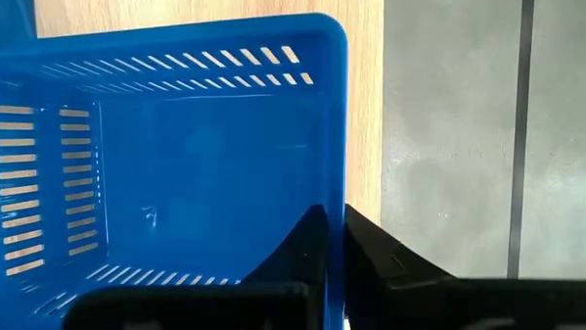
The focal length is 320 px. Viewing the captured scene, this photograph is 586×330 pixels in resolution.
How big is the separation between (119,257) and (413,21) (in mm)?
1230

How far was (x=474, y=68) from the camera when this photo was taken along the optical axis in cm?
121.9

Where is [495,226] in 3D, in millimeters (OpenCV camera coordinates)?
(853, 260, 1305)

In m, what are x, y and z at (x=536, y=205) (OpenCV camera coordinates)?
(1.059, 0.174, 1.339)

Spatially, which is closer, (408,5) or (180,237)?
(180,237)

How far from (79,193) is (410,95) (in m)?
1.148

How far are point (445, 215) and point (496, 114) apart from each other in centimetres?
46.7

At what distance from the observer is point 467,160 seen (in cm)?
124.2

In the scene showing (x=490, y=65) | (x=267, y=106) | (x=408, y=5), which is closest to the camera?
(x=267, y=106)

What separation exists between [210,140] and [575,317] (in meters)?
0.169

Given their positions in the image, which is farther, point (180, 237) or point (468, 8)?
point (468, 8)

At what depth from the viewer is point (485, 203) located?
1283 millimetres

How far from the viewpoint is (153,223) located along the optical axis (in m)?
0.197

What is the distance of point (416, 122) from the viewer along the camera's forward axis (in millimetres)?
1174

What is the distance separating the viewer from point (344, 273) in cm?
8.8

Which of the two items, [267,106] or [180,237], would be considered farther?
[180,237]

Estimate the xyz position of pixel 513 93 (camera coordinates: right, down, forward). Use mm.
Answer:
(910, -295, 1276)

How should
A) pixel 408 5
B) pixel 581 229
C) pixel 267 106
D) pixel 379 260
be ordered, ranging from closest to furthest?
pixel 379 260 → pixel 267 106 → pixel 408 5 → pixel 581 229

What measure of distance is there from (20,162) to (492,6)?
1.537 m

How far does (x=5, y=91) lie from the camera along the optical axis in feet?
0.524

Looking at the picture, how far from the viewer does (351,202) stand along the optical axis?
0.218 meters

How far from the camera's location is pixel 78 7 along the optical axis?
254mm

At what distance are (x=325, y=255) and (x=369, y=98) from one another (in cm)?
15.7
